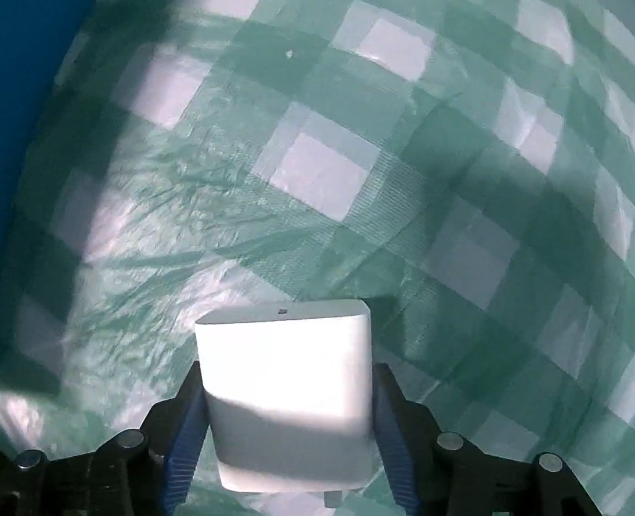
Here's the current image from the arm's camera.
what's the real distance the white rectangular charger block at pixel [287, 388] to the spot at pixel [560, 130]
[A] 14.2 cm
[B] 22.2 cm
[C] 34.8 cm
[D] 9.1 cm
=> [A] 14.2 cm
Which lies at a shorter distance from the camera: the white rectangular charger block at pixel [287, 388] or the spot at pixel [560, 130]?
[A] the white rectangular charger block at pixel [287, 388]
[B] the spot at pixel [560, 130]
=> [A] the white rectangular charger block at pixel [287, 388]
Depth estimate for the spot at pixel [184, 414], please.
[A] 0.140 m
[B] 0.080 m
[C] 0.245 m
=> [B] 0.080 m
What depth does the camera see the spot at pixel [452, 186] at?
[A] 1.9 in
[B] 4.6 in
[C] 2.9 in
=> [B] 4.6 in
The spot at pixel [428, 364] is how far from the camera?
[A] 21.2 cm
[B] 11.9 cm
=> [B] 11.9 cm
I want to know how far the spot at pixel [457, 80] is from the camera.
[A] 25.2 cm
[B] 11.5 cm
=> [B] 11.5 cm
